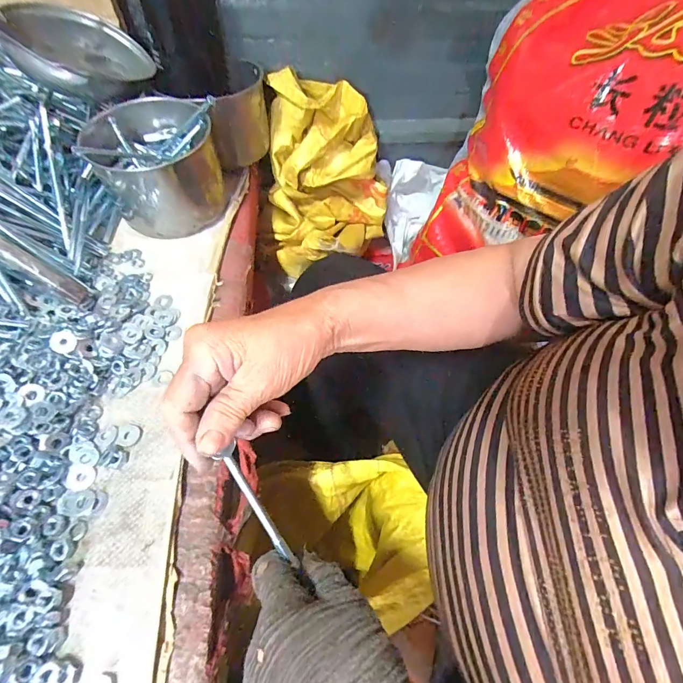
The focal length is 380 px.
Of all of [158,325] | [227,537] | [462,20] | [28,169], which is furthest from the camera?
[462,20]

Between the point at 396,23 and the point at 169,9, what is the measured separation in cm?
28.4

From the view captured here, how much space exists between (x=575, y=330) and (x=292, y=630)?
252 mm

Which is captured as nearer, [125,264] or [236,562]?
[236,562]

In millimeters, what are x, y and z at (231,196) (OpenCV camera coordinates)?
(-137, -181, 477)

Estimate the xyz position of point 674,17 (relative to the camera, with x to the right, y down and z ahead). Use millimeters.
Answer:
(291, -283, 335)

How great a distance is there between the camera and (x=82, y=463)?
30.8cm

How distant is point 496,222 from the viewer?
462 millimetres

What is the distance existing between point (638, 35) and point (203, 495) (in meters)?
0.553

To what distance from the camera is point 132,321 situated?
1.232 feet

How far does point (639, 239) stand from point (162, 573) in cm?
36.9

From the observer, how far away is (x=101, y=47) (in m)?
0.454

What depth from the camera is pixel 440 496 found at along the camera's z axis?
0.370m

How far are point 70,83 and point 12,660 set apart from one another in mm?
486

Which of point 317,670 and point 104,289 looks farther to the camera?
point 104,289

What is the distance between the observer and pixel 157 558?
0.276 m

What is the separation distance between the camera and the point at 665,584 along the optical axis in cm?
16.2

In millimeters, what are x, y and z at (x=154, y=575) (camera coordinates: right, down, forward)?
(-132, 165, 270)

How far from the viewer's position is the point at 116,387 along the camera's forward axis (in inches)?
13.63

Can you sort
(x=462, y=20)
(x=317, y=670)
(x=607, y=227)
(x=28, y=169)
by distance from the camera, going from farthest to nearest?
(x=462, y=20) → (x=28, y=169) → (x=607, y=227) → (x=317, y=670)

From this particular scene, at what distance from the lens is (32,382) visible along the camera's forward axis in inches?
12.43

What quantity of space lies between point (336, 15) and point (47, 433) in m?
0.570

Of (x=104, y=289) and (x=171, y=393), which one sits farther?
(x=104, y=289)
